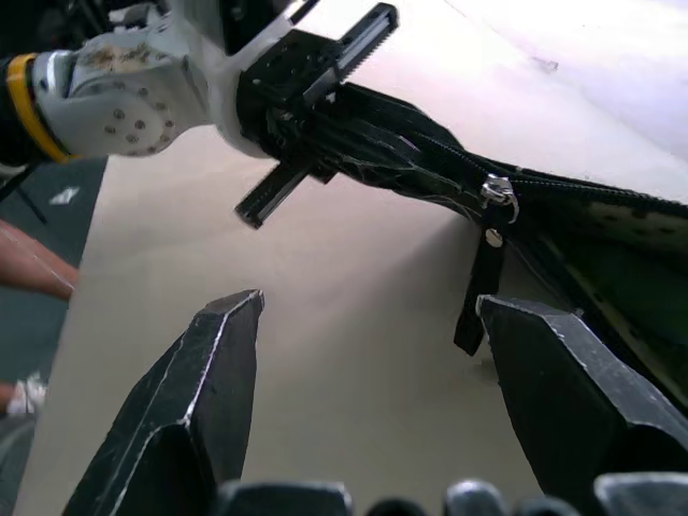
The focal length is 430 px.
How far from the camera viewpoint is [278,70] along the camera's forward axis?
0.576 feet

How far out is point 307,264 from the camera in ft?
0.800

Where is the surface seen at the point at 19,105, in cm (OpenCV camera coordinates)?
(-17.1, -8.2, 22.3)

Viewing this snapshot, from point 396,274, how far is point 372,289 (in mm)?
16

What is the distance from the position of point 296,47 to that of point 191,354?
6.05 inches

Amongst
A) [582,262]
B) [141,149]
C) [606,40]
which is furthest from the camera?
[606,40]

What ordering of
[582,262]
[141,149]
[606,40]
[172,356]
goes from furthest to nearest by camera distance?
[606,40] → [141,149] → [582,262] → [172,356]

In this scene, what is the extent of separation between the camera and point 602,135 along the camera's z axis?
285 mm

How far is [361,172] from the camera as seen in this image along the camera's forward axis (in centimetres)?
16.8

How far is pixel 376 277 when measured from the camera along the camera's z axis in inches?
9.07

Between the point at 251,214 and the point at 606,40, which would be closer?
the point at 251,214

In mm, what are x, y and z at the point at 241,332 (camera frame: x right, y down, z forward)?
(-19, 14, 83)

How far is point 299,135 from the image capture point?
0.575ft

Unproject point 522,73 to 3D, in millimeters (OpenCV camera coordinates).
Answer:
(154, -156, 354)

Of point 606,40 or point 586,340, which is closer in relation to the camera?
point 586,340

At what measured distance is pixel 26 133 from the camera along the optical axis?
0.761ft

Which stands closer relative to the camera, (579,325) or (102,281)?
(579,325)

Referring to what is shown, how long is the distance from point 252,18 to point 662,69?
330mm

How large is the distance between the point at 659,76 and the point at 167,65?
1.164ft

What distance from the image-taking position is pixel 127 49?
0.216 m

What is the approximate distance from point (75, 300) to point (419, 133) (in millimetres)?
223

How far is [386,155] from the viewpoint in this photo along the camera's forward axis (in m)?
0.161

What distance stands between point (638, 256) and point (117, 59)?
0.257 meters
